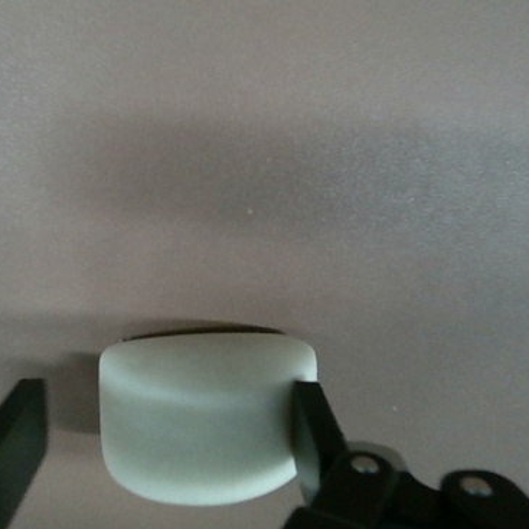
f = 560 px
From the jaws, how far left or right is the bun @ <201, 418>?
1.0 cm to the right
